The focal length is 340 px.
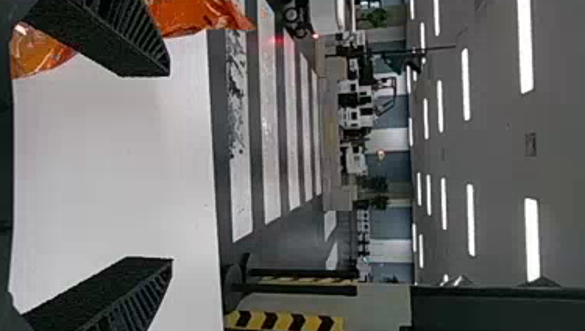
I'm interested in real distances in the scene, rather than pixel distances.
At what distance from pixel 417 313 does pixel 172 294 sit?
1.255 meters

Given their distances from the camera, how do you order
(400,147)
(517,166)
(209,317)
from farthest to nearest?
(400,147) → (517,166) → (209,317)

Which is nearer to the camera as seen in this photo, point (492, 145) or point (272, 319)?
point (272, 319)

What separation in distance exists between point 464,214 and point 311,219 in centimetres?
315.7

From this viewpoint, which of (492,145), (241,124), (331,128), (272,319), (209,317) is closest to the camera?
(209,317)

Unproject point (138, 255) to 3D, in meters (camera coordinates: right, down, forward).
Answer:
(-0.191, 0.111, 0.418)

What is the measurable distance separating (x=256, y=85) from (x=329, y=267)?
211.11 inches

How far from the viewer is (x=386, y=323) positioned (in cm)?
217.3

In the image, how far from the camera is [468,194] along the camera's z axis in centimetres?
601.7

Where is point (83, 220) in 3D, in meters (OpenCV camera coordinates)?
(-0.213, 0.056, 0.345)

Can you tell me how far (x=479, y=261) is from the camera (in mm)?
5527

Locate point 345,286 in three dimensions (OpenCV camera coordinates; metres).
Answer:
(0.342, 0.782, 2.182)

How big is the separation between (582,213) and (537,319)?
2.011 meters

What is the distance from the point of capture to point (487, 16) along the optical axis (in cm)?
482.5

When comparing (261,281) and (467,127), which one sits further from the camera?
(467,127)

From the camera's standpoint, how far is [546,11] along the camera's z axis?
3.179m

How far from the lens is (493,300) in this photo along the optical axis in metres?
1.376

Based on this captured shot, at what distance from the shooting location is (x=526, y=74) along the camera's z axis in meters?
3.580

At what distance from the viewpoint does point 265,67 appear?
342.6cm

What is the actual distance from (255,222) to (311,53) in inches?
152.96

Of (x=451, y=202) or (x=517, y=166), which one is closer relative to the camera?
(x=517, y=166)

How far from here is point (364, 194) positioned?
39.021 feet

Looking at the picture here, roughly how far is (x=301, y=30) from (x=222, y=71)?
98.62 inches
